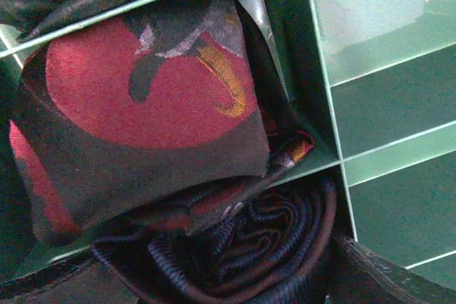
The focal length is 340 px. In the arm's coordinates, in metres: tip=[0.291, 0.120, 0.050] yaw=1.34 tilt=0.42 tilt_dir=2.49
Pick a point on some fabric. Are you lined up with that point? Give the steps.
Fabric: at (231, 281)
Where the gripper would land: (234, 231)
Gap right in the image ~ -0.007 m
Gap up in the image ~ 0.014 m (measured parallel to the ground, though from here the point appears below the landing spot)
Image right, in the arm's axes = (cos(yaw), sin(yaw)) = (cos(1.34), sin(1.34)) = (0.229, 0.973)
Image up, in the arm's axes = (-sin(yaw), cos(yaw)) = (-0.973, 0.229)
Move = gap right * image right + gap up * image up = -0.007 * (0.229, 0.973) + 0.014 * (-0.973, 0.229) = (-0.015, -0.004) m
New position = tip + move = (0.291, 0.120) + (-0.015, -0.004) = (0.276, 0.116) m
Length of the move = sqrt((-0.015)**2 + (-0.004)**2) = 0.016 m
Lined up (within 0.02 m)? 0.016 < 0.02, so yes
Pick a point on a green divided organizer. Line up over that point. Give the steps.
Green divided organizer: at (436, 83)
Where the gripper would land: (234, 231)
Gap right in the image ~ 0.088 m
Gap up in the image ~ 0.060 m
Image right, in the arm's axes = (cos(yaw), sin(yaw)) = (cos(1.34), sin(1.34)) = (0.229, 0.973)
Image up, in the arm's axes = (-sin(yaw), cos(yaw)) = (-0.973, 0.229)
Move = gap right * image right + gap up * image up = 0.088 * (0.229, 0.973) + 0.060 * (-0.973, 0.229) = (-0.038, 0.099) m
New position = tip + move = (0.291, 0.120) + (-0.038, 0.099) = (0.253, 0.219) m
Length of the move = sqrt((-0.038)**2 + 0.099**2) = 0.106 m
Lined up before the move (within 0.02 m)? 0.106 >= 0.02, so no
